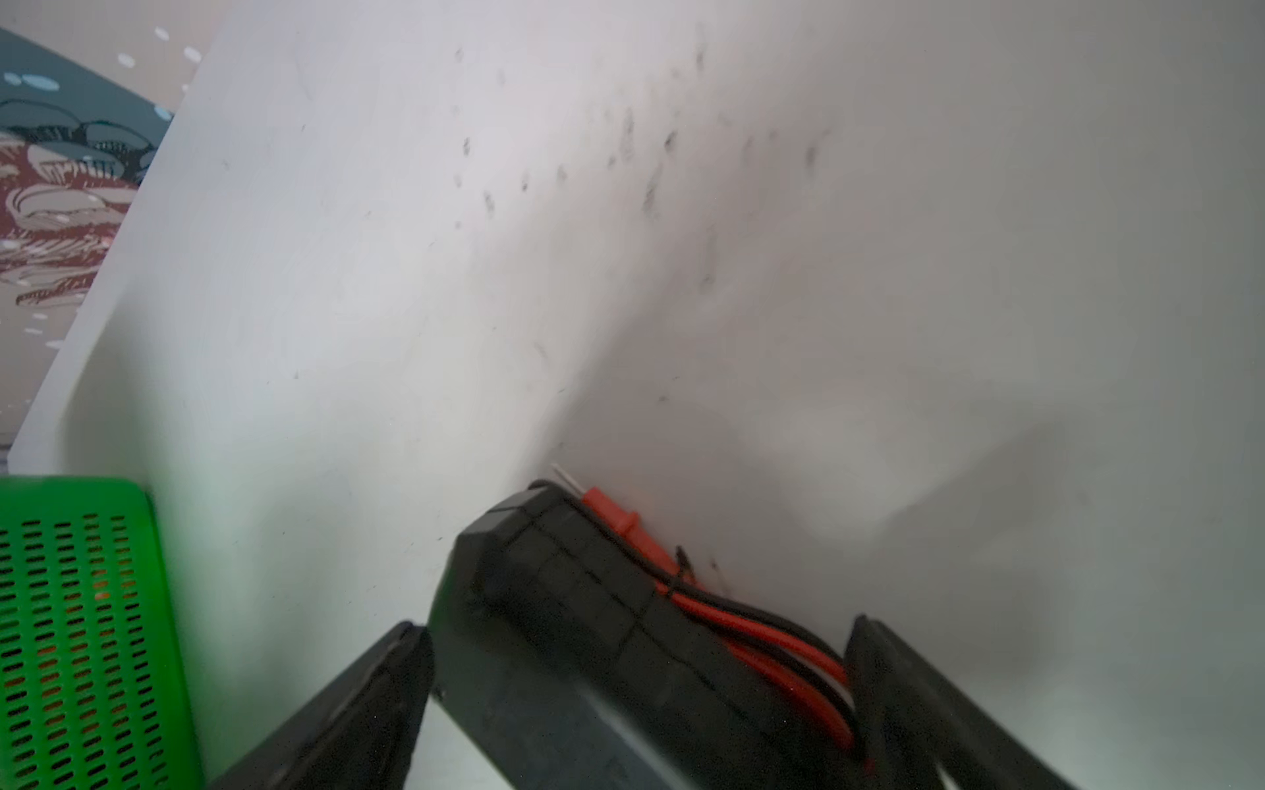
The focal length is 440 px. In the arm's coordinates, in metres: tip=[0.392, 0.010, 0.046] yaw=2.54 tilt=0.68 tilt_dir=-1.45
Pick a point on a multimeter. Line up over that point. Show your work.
Multimeter: at (580, 615)
Spot straight below the gripper: (640, 640)
Gap right in the picture ≈ -0.013 m
Gap up in the picture ≈ 0.005 m
Picture right, in the arm's axes = (cos(yaw), sin(yaw)) = (cos(2.54), sin(2.54)) = (-0.824, 0.566)
Picture up, in the arm's axes = (-sin(yaw), cos(yaw)) = (-0.566, -0.824)
Move = gap right × picture right + gap up × picture up = -0.013 × (-0.824, 0.566) + 0.005 × (-0.566, -0.824) = (0.008, -0.011) m
Goal = tip + move = (0.392, 0.010) + (0.008, -0.011) = (0.400, -0.001) m
Length of the move = √(0.008² + (-0.011)²) = 0.014 m
Already lined up (within 0.02 m)? 0.014 < 0.02, so yes
